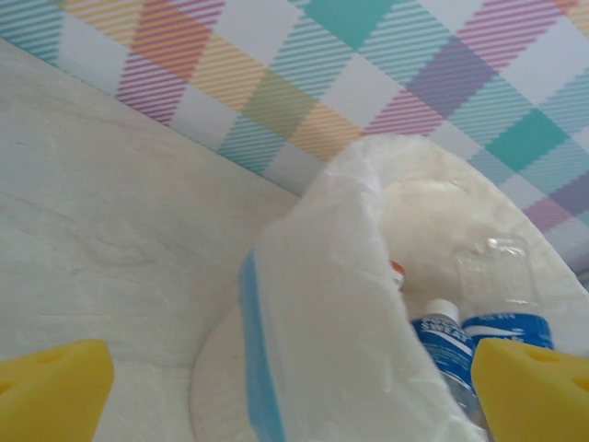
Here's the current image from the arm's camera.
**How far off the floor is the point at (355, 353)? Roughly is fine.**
~271 millimetres

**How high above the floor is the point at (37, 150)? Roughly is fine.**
~0 millimetres

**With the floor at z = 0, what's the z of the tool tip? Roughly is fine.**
~315 millimetres

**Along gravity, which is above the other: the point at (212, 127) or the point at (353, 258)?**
the point at (353, 258)

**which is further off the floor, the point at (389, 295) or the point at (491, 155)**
the point at (389, 295)

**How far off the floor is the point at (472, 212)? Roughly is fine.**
~264 millimetres

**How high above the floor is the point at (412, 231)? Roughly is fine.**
~208 millimetres

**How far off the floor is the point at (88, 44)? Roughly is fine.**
~49 millimetres

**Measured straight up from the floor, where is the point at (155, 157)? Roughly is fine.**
~0 millimetres

